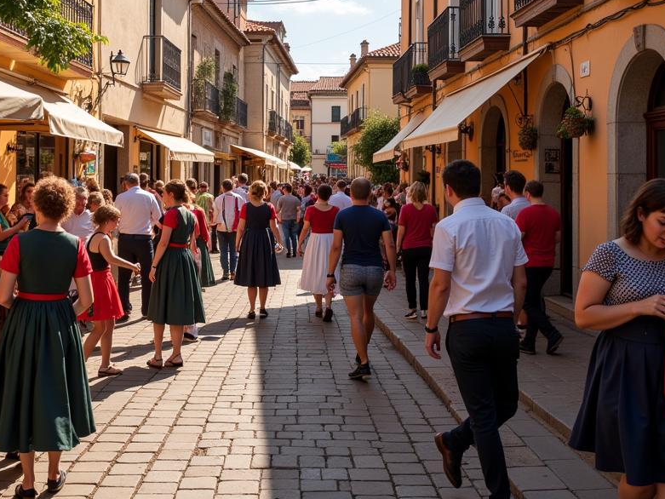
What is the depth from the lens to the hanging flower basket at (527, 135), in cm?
1160.9
